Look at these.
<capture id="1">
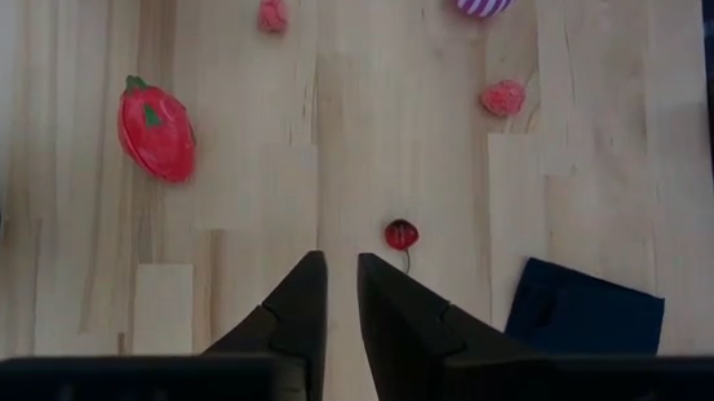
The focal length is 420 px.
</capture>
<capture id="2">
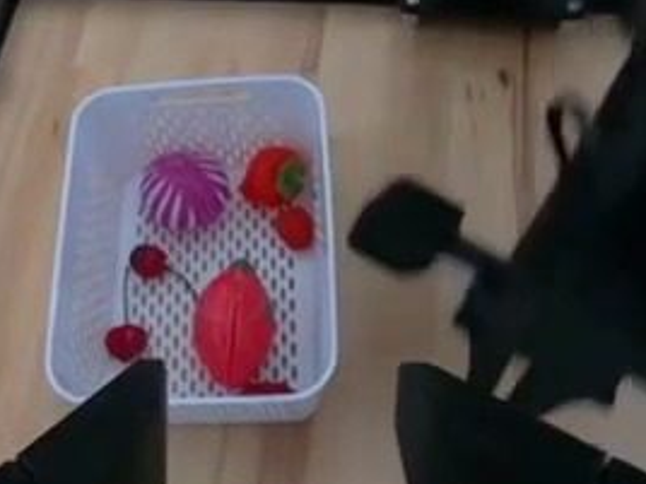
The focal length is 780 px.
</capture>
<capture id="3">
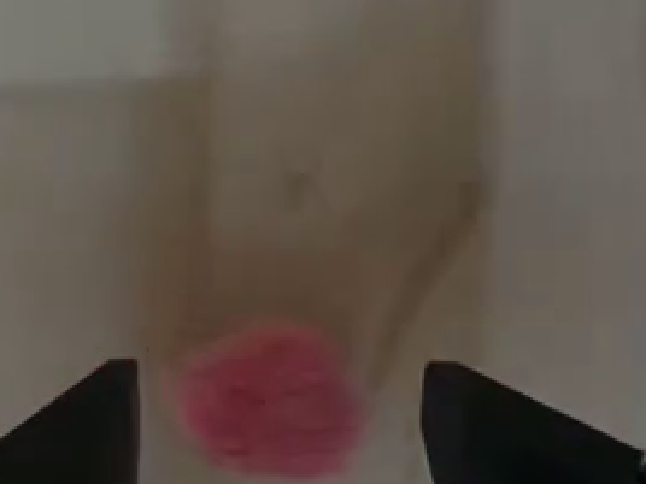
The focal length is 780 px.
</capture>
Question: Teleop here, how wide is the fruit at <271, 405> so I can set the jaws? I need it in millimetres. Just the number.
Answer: 28

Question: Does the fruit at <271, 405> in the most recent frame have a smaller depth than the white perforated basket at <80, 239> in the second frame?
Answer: Yes

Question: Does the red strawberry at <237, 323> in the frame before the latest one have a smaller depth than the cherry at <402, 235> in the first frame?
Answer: No

